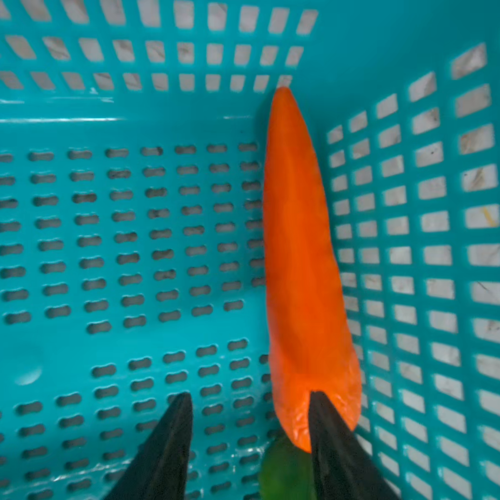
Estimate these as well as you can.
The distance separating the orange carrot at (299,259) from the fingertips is 56 millimeters.
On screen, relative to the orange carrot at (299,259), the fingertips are lower.
